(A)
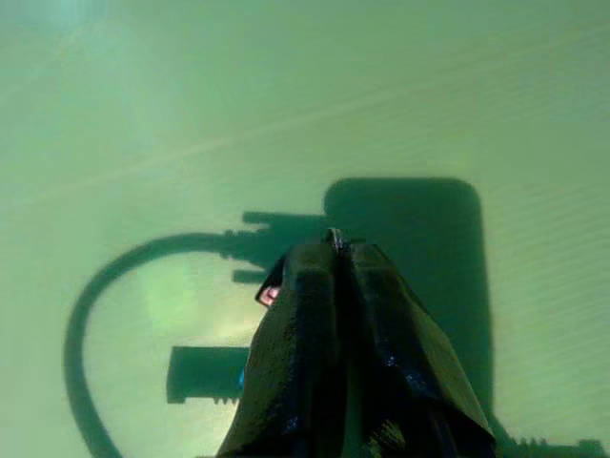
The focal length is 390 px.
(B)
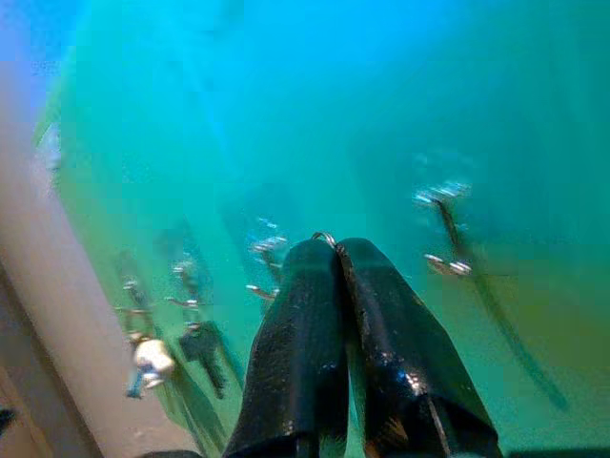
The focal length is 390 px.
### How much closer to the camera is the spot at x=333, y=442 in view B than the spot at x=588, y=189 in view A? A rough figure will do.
53 mm

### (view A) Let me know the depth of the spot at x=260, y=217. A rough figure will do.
around 115 mm

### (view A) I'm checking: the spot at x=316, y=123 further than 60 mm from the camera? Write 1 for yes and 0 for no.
1

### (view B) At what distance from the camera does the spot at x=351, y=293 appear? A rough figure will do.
around 76 mm

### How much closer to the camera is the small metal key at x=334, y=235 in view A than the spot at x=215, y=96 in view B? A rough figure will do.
47 mm

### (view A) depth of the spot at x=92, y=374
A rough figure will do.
around 107 mm

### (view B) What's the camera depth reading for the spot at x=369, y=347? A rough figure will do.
around 64 mm

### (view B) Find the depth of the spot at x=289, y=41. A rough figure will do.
around 123 mm

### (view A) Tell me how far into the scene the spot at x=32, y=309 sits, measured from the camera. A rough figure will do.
around 109 mm

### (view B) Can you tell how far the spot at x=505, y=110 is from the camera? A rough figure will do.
around 92 mm

